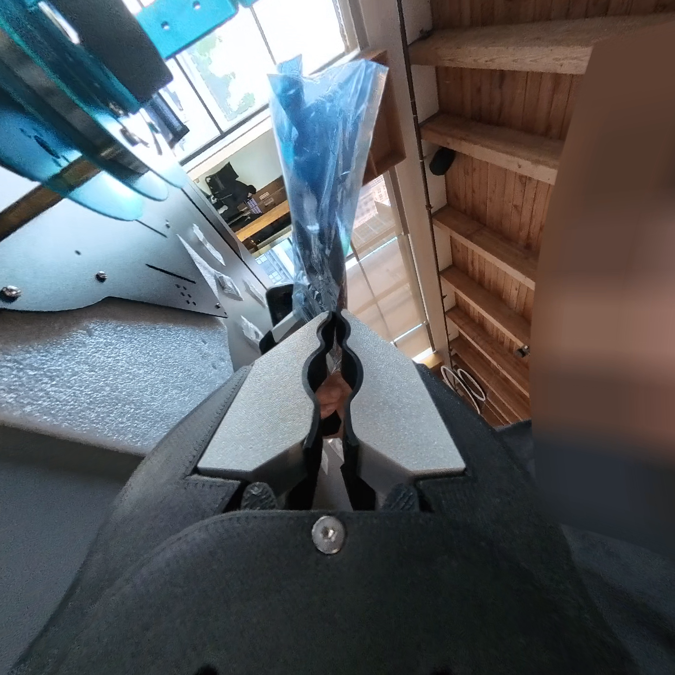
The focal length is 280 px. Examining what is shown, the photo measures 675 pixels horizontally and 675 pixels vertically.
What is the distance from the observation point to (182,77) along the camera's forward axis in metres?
2.593

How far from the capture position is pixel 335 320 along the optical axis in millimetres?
127

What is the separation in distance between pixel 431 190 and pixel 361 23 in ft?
6.305

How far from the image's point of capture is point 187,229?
39.2 centimetres

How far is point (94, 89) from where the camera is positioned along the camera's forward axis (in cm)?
10.1

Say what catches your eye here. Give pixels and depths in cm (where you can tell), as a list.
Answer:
- flat grey metal plate [109,263]: 17.4 cm
- pebbled white foam sheet [102,365]: 13.4 cm
- window [292,40]

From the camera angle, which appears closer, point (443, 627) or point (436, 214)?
point (443, 627)

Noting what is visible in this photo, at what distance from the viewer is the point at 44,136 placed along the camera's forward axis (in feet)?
0.352

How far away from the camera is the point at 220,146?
112.07 inches

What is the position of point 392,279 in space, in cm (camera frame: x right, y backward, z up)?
(96.6, -497.2, 101.5)

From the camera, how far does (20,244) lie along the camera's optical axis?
0.406 feet

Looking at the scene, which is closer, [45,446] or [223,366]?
[45,446]

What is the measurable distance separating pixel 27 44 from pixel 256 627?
13.9 cm

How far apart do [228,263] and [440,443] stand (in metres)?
0.501

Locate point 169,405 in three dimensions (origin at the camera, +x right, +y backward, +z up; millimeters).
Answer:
(-94, -158, -38)

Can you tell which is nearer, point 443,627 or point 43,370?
point 443,627

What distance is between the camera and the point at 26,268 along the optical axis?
0.393ft

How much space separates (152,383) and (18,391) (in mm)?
60
